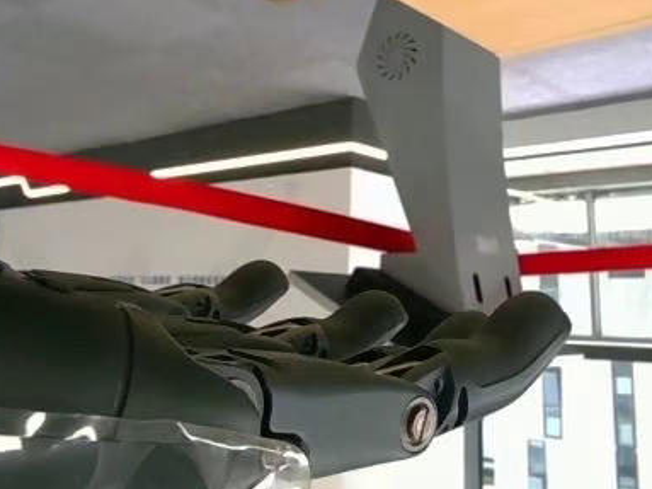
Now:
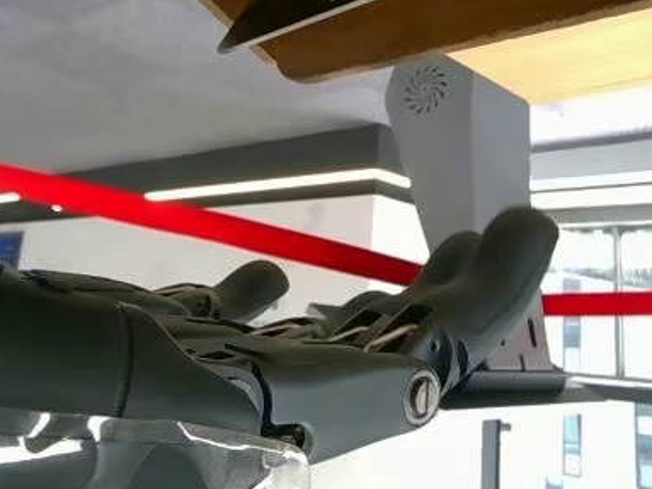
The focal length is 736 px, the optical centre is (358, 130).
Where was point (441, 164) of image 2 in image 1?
[415, 131]
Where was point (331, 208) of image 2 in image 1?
[308, 182]
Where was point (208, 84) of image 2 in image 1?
[183, 63]
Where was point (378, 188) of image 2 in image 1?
[354, 160]
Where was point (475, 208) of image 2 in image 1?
[450, 177]
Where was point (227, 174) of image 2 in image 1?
[203, 153]
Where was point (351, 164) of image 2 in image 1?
[326, 138]
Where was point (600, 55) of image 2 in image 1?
[564, 3]
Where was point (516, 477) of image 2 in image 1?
[499, 441]
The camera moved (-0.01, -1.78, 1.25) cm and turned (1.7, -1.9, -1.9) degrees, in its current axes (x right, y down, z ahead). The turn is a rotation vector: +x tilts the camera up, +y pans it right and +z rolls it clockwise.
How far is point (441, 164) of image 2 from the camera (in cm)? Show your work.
Match in image 1: (415, 131)
Lens distortion: small
Corrected for the turn = (415, 131) rotated by (-1.7, 1.9, 1.9) degrees = (439, 155)
Parallax in y = 155 - 164 = -9 px, too small to triangulate
Estimated depth ≈ 132.9 cm
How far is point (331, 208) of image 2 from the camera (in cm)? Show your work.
Match in image 1: (308, 182)
Lens distortion: small
Corrected for the turn = (308, 182) rotated by (-1.7, 1.9, 1.9) degrees = (330, 203)
Parallax in y = 203 - 208 = -5 px, too small to triangulate
Estimated depth ≈ 376.5 cm
